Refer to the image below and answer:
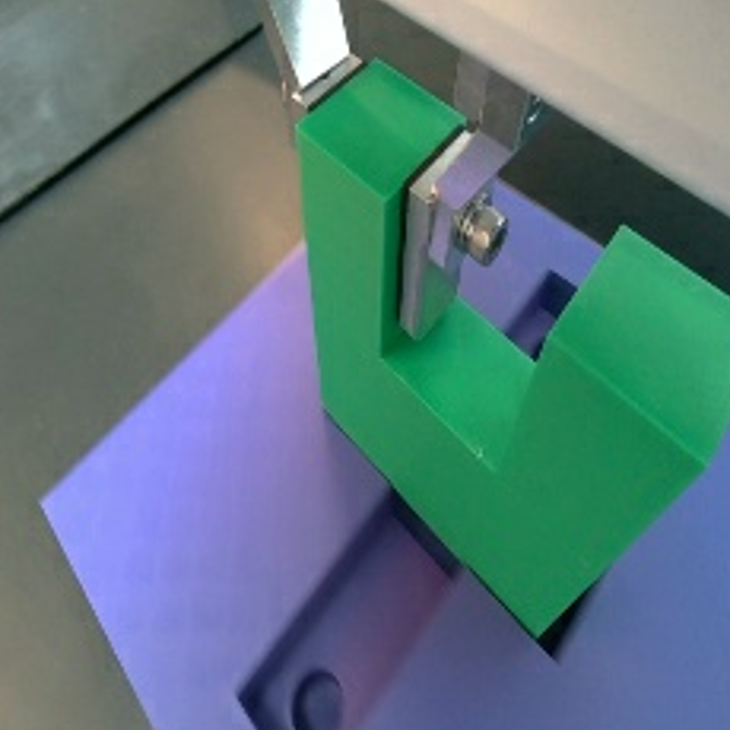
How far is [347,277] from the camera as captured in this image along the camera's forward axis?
0.139m

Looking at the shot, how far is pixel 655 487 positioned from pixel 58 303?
0.333 metres

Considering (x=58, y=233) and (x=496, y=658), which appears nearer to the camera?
(x=496, y=658)

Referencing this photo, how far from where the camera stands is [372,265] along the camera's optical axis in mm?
127

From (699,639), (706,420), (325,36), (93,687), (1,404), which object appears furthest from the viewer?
(1,404)

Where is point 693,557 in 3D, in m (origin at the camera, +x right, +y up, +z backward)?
(0.110, -0.048, -0.168)

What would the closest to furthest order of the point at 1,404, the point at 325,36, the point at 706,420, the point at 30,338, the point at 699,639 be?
the point at 706,420 < the point at 325,36 < the point at 699,639 < the point at 1,404 < the point at 30,338

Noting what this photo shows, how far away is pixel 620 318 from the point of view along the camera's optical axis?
3.84 inches

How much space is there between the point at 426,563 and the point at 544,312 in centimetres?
10.9

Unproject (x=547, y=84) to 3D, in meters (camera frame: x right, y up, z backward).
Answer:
(0.027, 0.031, -0.072)

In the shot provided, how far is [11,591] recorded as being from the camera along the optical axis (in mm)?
228

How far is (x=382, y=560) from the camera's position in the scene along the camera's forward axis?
194mm

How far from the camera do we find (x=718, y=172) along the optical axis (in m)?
0.062

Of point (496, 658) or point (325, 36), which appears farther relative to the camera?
point (496, 658)

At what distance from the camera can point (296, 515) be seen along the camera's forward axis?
182mm

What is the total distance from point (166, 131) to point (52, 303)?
0.138 meters

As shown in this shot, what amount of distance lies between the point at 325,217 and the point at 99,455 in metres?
0.129

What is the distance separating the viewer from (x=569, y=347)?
0.095 m

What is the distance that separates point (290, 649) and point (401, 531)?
0.054m

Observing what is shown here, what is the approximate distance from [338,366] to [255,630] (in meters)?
0.072

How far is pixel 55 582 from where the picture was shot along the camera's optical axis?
0.752ft

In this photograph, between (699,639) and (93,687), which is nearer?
(699,639)

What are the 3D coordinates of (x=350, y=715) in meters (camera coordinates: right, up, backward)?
(-0.005, -0.091, -0.170)
